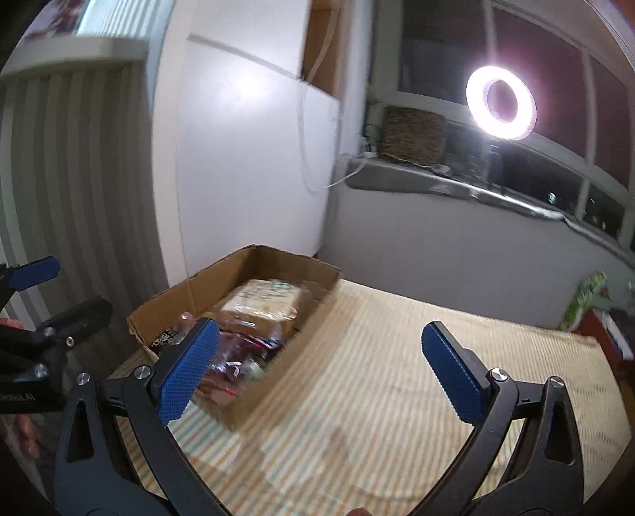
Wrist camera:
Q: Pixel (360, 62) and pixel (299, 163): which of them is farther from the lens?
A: Pixel (360, 62).
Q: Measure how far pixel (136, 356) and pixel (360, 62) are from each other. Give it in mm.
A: They're about 1064 mm apart.
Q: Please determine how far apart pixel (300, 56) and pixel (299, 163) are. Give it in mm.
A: It's about 260 mm.
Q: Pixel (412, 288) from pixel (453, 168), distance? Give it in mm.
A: They're about 807 mm apart.
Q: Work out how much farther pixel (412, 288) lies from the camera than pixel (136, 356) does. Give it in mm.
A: I'd say 607 mm.
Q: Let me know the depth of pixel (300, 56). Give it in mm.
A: It's roughly 407 mm from the lens.
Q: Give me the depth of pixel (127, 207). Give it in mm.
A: It's roughly 261 mm from the lens.
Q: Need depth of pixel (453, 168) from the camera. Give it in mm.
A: Roughly 1167 mm from the viewpoint.
